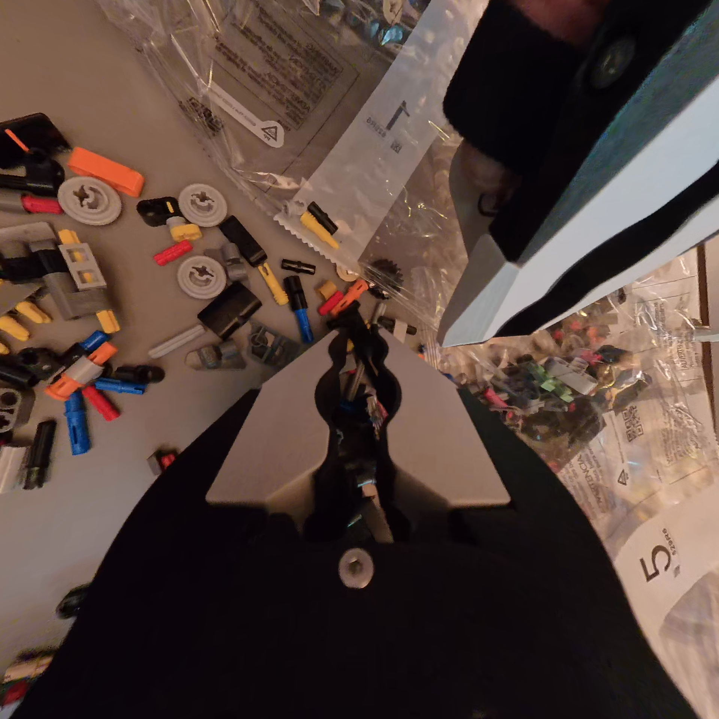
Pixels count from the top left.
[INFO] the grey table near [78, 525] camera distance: 0.12 m.
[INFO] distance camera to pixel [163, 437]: 0.13 m.
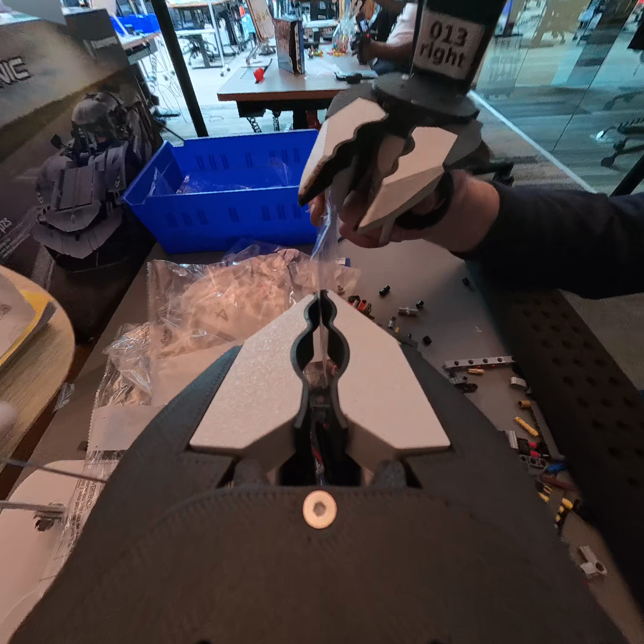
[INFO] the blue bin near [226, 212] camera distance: 0.39 m.
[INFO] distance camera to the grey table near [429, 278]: 0.39 m.
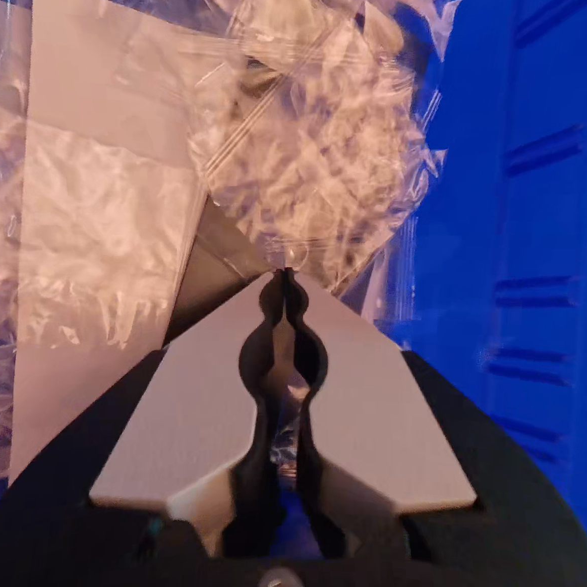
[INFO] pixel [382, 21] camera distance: 0.17 m.
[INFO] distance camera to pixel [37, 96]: 0.13 m.
